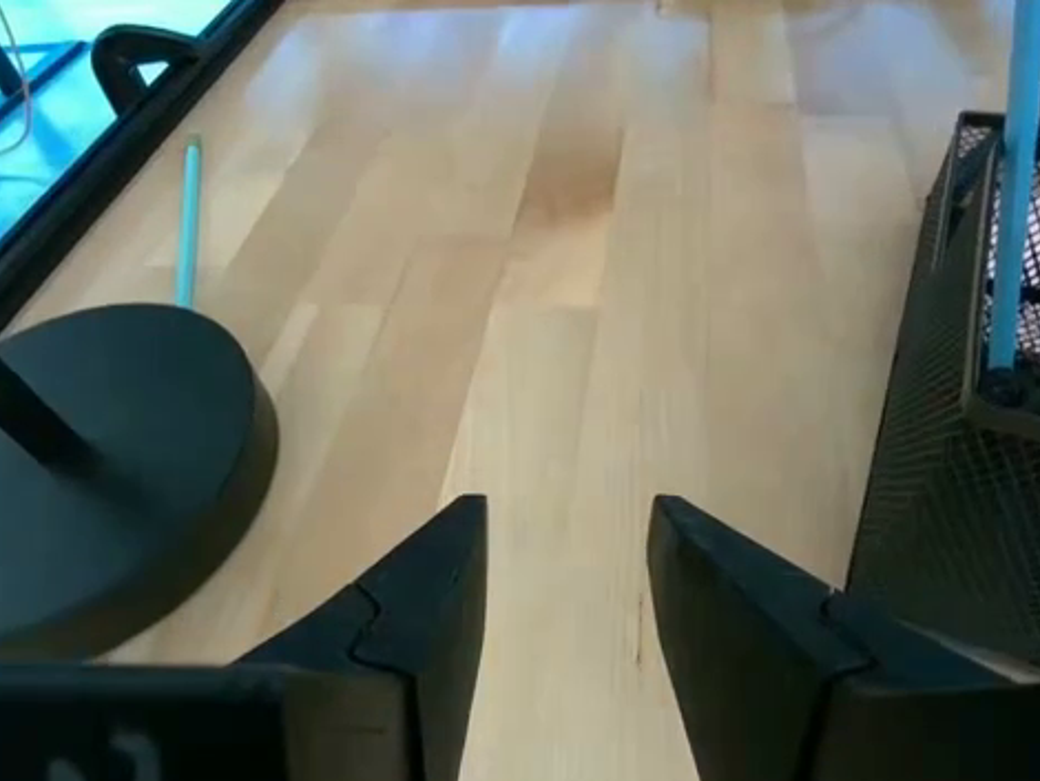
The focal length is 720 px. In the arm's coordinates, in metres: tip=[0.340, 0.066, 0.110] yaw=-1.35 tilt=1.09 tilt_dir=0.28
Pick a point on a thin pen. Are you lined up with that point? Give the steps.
Thin pen: at (1012, 200)
Where the gripper would land if lowered vertically: (591, 768)
Error right in the picture ~ 0.128 m
Error up in the picture ~ 0.114 m
Picture right, in the arm's axes = (cos(yaw), sin(yaw)) = (cos(-1.35), sin(-1.35)) = (0.219, -0.976)
Picture up, in the arm's axes = (-sin(yaw), cos(yaw)) = (0.976, 0.219)
Move = error right * picture right + error up * picture up = 0.128 * (0.219, -0.976) + 0.114 * (0.976, 0.219) = (0.139, -0.100) m
Target = tip + move = (0.340, 0.066) + (0.139, -0.100) = (0.479, -0.034) m
Distance to move = sqrt(0.139**2 + (-0.100)**2) = 0.171 m
Lined up (within 0.02 m)? 0.171 >= 0.02, so no
